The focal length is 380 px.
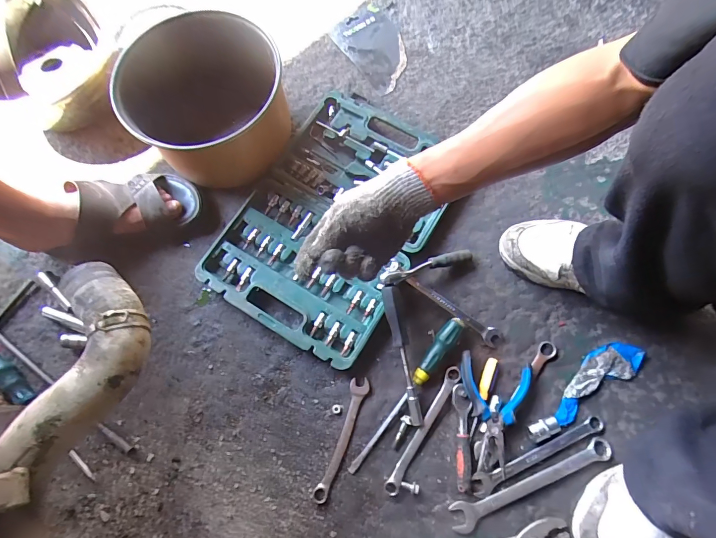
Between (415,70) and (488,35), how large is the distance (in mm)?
151

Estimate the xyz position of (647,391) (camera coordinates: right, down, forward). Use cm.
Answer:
(40.2, 17.0, 52.4)

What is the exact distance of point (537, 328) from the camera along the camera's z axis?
1.800ft

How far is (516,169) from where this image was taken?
1.285ft

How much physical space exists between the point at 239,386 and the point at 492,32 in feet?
2.460

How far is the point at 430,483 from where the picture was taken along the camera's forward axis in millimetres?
499

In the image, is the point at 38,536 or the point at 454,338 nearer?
the point at 38,536

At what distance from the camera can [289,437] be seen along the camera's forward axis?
517mm

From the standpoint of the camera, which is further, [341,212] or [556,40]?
[556,40]

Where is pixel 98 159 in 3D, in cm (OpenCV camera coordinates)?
(-45.3, -19.2, 65.9)

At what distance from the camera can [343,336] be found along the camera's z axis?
0.538m

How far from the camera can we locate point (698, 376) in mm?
519

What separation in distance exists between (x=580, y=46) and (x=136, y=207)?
2.665 feet

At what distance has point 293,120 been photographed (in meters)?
0.676

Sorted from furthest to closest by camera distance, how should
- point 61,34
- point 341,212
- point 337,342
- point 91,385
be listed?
point 61,34 → point 337,342 → point 341,212 → point 91,385

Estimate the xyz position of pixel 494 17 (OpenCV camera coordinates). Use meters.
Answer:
(0.257, -0.472, 0.711)

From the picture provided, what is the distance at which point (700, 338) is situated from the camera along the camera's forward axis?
51.7 centimetres

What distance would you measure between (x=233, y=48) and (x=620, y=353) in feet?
2.403

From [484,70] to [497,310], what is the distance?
17.14 inches

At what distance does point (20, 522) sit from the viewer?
282mm

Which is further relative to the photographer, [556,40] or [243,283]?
[556,40]

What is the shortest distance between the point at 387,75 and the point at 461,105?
142mm

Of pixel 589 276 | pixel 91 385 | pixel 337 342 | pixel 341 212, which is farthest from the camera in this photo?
pixel 337 342
